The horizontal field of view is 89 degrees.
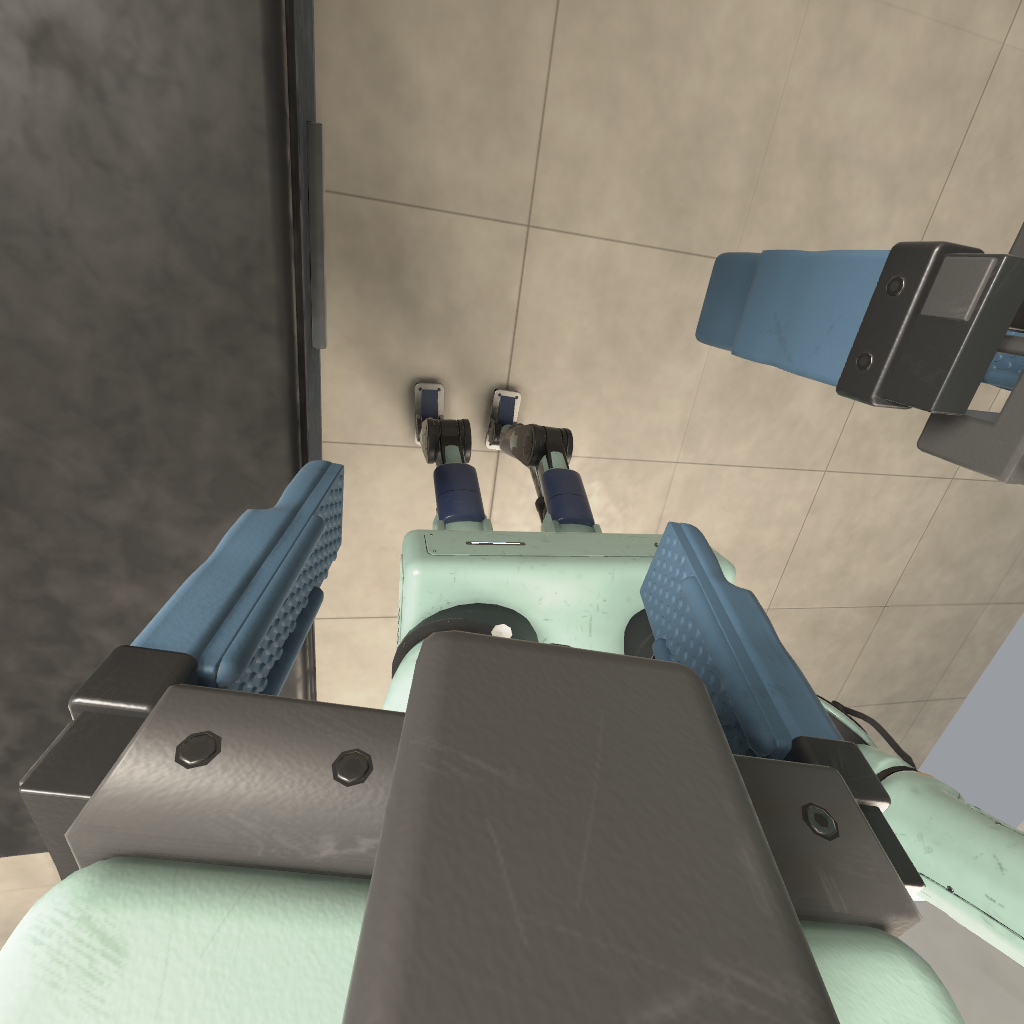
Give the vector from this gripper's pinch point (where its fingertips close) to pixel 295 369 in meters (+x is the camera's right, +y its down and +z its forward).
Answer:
(-0.213, -0.148, 0.362)

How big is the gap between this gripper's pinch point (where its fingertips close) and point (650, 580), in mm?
48

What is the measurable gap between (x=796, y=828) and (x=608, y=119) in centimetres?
141.3

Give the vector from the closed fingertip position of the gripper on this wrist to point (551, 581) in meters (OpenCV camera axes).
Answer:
(0.044, 0.066, 0.384)

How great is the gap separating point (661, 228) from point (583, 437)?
1.784ft

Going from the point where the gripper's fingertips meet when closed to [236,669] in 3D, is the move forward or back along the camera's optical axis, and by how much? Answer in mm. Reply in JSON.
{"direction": "back", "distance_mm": 73}

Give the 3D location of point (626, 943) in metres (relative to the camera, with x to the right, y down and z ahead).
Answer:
(0.007, 0.028, 0.034)

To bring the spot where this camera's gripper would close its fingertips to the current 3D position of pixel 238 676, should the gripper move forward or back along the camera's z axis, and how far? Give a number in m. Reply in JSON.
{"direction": "back", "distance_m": 0.073}

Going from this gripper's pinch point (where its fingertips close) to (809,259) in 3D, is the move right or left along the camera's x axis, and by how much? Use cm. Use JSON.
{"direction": "right", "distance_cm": 7.7}

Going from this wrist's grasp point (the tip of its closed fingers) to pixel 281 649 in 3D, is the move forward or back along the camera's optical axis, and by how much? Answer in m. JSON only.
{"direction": "back", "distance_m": 0.045}

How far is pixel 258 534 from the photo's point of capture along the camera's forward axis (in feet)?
0.364

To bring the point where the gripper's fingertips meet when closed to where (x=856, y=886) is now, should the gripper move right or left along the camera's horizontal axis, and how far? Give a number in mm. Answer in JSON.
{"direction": "right", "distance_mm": 44}

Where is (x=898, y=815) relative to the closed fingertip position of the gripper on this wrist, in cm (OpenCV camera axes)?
(26.8, 20.2, 20.0)

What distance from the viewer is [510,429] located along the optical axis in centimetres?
124.6

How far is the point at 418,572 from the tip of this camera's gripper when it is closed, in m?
0.364

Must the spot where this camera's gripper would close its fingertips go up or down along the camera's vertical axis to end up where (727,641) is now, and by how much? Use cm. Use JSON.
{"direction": "down", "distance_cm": 2.2}

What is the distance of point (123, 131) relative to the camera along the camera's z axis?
407mm

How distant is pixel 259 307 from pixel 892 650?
2.652 metres

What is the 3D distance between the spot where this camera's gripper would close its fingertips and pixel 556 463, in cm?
78.1

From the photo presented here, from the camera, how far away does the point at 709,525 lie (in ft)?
5.591
